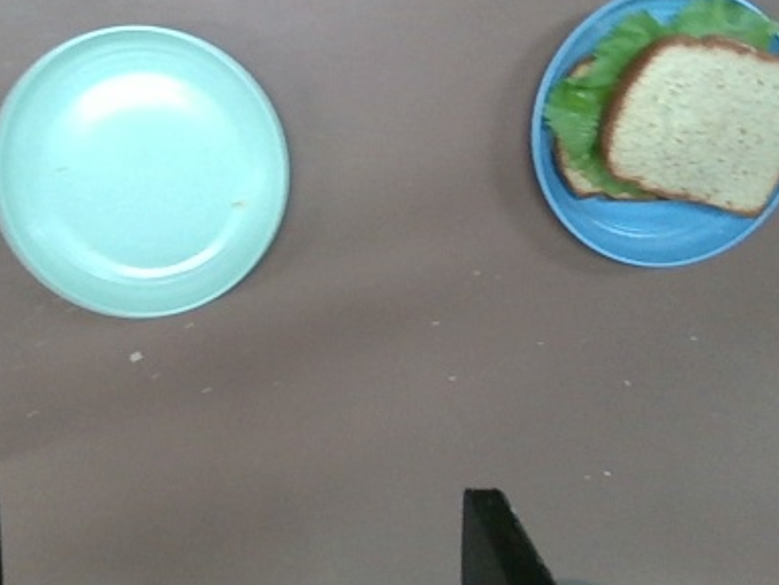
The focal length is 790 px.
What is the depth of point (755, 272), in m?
0.587
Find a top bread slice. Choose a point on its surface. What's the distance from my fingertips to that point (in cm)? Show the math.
Where the fingertips would meet: pixel (234, 505), depth ≈ 16.4 cm
Top bread slice: pixel (707, 114), depth ≈ 50.5 cm
Forward = object depth - fingertip depth = 50.5 - 16.4 = 34.1 cm
Right of the fingertips ≈ 28.5 cm
Down from the fingertips ≈ -12.4 cm
Total distance = √(forward² + right² + down²) = √(34.1² + 28.5² + (-12.4)²) = 46.1 cm
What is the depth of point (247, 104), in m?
0.528
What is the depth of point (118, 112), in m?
0.534
